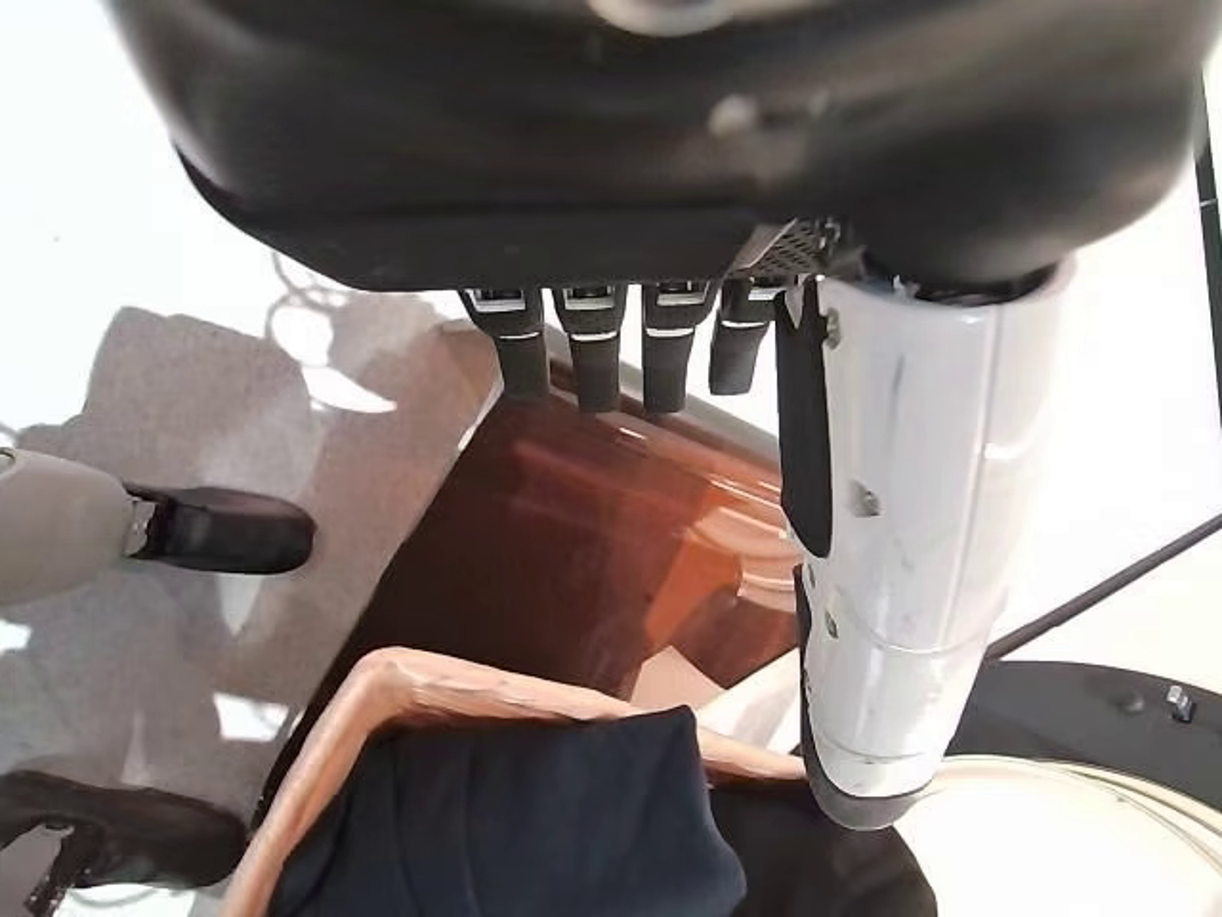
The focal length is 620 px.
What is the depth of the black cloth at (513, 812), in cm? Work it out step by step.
Physical span ≈ 12.6 cm
Edges: (325, 812), (709, 812)
Span in pixels = 709 − 325 = 384 px
Distance from the camera = focal length × physical span / span in pixels = 620 × 12.6 / 384 = 20.3 cm
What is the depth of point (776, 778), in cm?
23.4
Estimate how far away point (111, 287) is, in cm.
43.4
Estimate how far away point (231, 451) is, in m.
0.47
